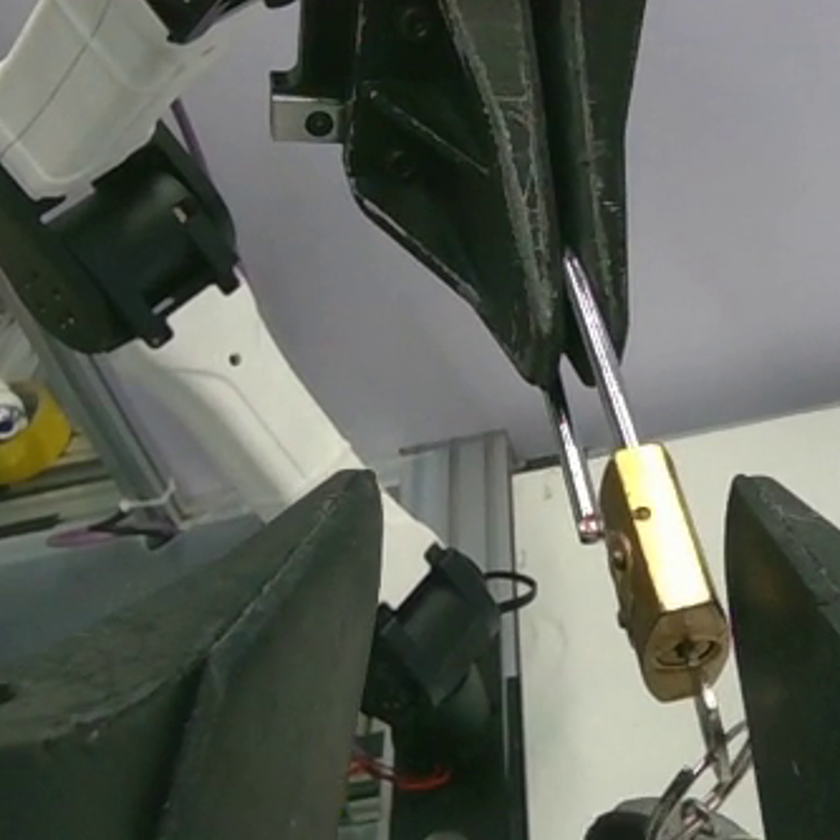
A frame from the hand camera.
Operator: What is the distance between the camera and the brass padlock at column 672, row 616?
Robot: 5 in.
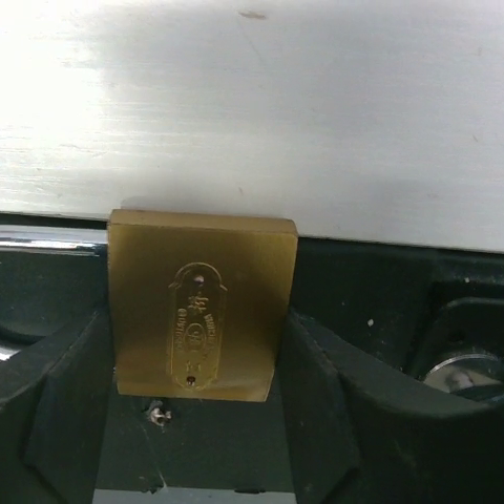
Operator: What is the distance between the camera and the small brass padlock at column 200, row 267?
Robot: 5 in.
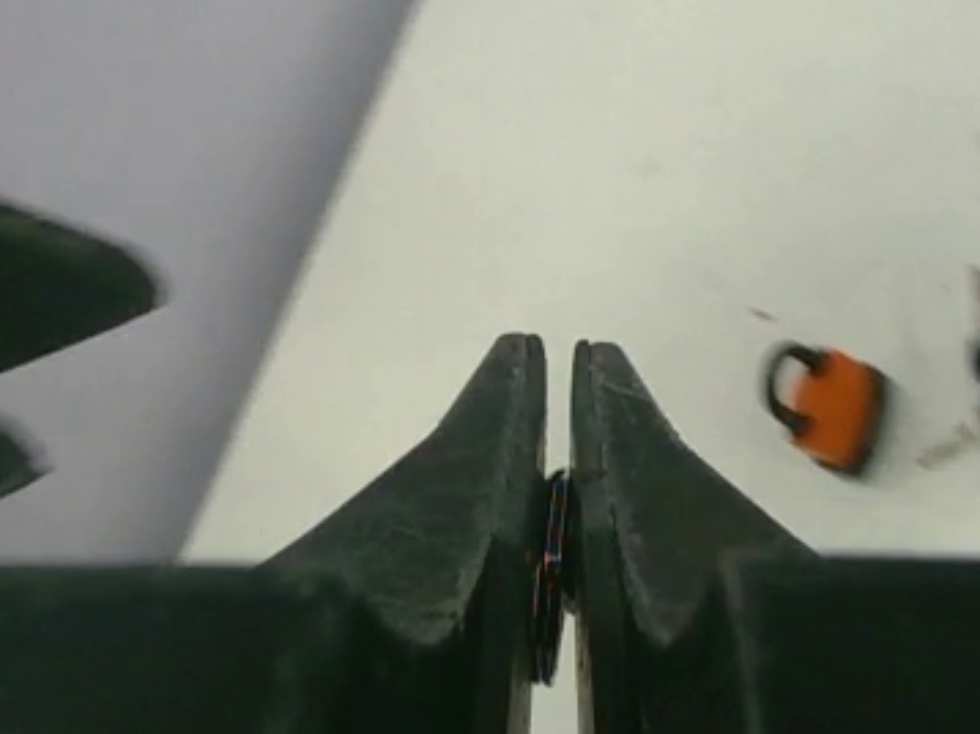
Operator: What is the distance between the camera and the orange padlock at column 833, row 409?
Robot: 19 in.
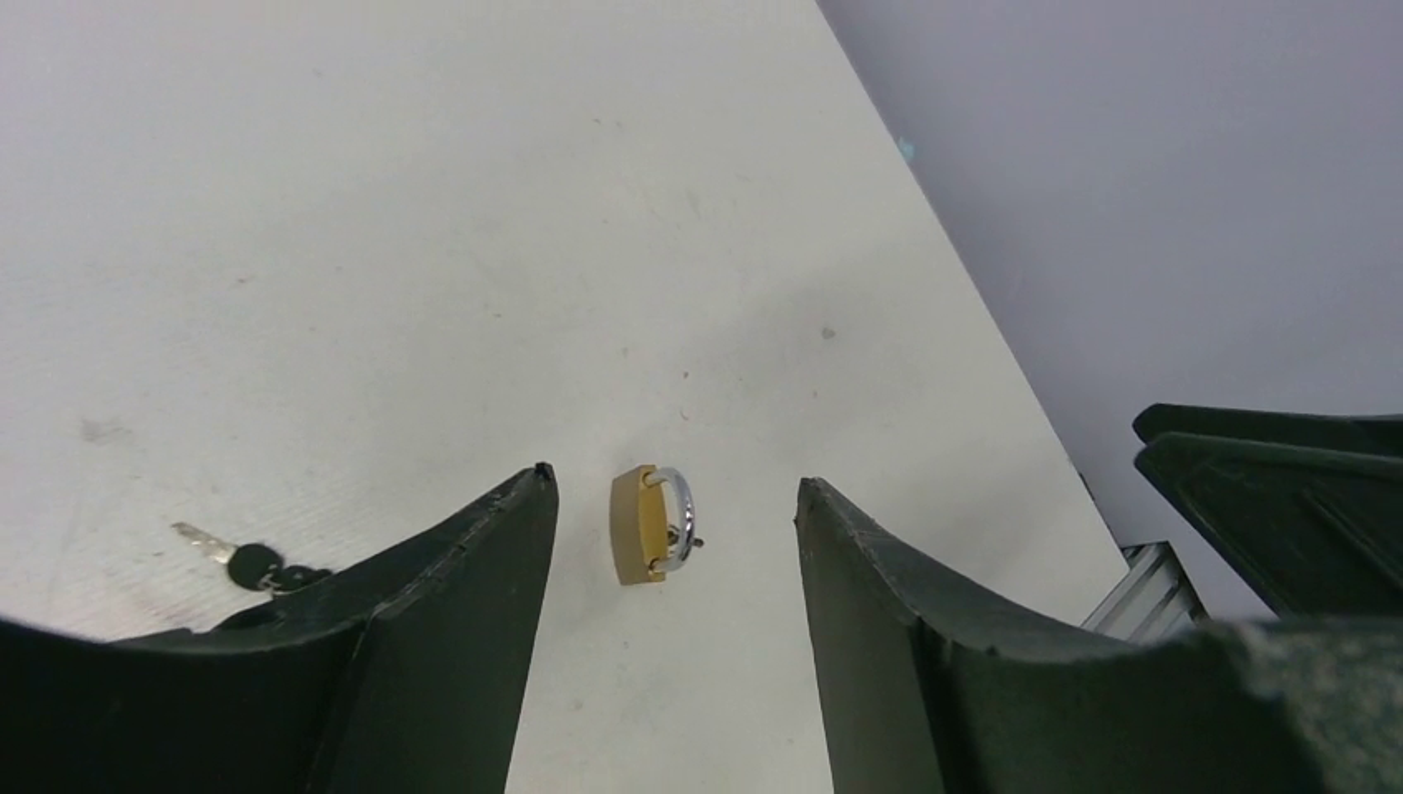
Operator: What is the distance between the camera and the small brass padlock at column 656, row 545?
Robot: 16 in.
